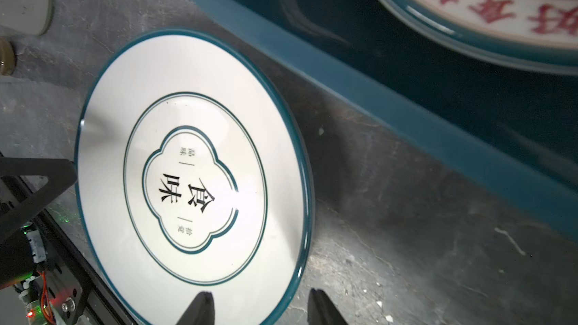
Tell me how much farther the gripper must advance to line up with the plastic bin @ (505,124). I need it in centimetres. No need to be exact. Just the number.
4

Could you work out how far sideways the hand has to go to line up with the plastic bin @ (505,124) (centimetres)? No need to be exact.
right by 11

